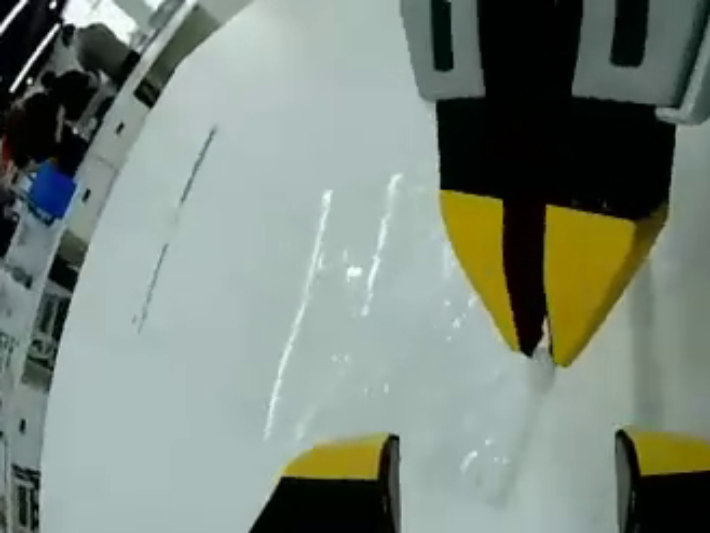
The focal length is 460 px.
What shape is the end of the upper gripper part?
Pointed
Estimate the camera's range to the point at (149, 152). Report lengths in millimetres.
Somewhere near 902 millimetres.
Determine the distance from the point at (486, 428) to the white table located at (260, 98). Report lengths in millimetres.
That's roughly 477 millimetres.
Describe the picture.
A robot gripper hovers over a shiny, pale tabletop, with a cluttered room visible at the left.
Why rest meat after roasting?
To help it keep its juices
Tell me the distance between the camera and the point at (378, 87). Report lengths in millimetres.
The depth is 351 millimetres.
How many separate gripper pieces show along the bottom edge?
There are two pieces along the bottom edge.
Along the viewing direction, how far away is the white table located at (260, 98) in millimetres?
The camera is 532 millimetres from the white table located at (260, 98).
